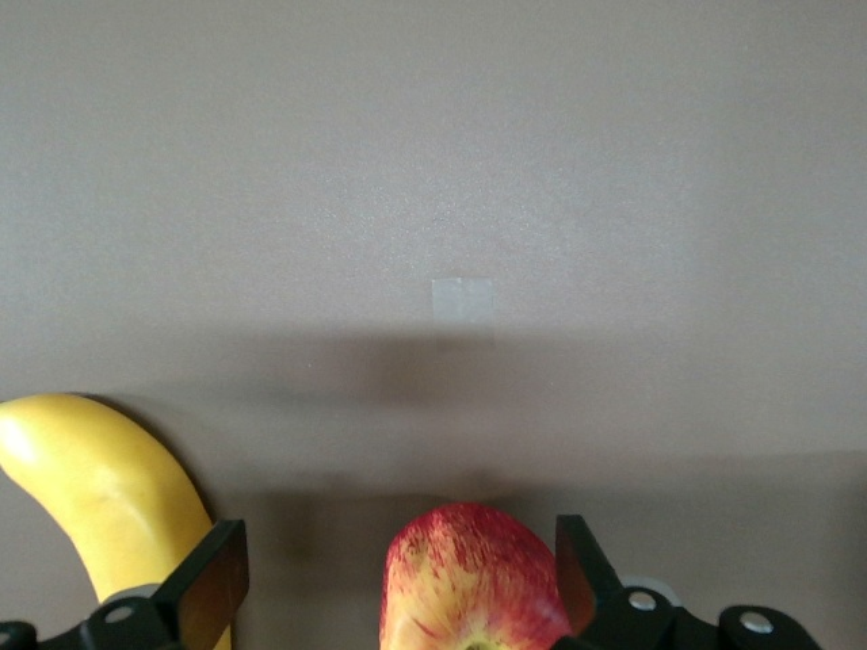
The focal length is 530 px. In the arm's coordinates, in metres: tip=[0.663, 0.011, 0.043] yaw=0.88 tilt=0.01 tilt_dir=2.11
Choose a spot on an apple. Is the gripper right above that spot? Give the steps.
Apple: pixel (470, 576)
Going straight down, the gripper lands at: (412, 472)
Offset right in the picture ≈ 0.021 m
Offset up in the picture ≈ -0.015 m
Picture right, in the arm's axes = (cos(yaw), sin(yaw)) = (cos(0.88), sin(0.88)) = (0.637, 0.771)
Picture up, in the arm's axes = (-sin(yaw), cos(yaw)) = (-0.771, 0.637)
Move = offset right × picture right + offset up × picture up = 0.021 × (0.637, 0.771) + (-0.015) × (-0.771, 0.637) = (0.025, 0.007) m
Goal = tip + move = (0.663, 0.011) + (0.025, 0.007) = (0.688, 0.018) m
Length of the move = √(0.025² + 0.007²) = 0.026 m
Lined up (within 0.02 m)? 0.026 ≥ 0.02, so no
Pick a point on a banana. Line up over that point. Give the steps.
Banana: pixel (110, 484)
Going straight down, the gripper lands at: (412, 472)
Offset right in the picture ≈ -0.106 m
Offset up in the picture ≈ 0.008 m, after correcting for the viewing angle (in raw pixels, the point is below the landing spot)
Picture right, in the arm's axes = (cos(yaw), sin(yaw)) = (cos(0.88), sin(0.88)) = (0.637, 0.771)
Picture up, in the arm's axes = (-sin(yaw), cos(yaw)) = (-0.771, 0.637)
Move = offset right × picture right + offset up × picture up = -0.106 × (0.637, 0.771) + 0.008 × (-0.771, 0.637) = (-0.074, -0.077) m
Goal = tip + move = (0.663, 0.011) + (-0.074, -0.077) = (0.589, -0.066) m
Length of the move = √((-0.074)² + (-0.077)²) = 0.107 m
Lined up before the move (within 0.02 m)? 0.107 ≥ 0.02, so no
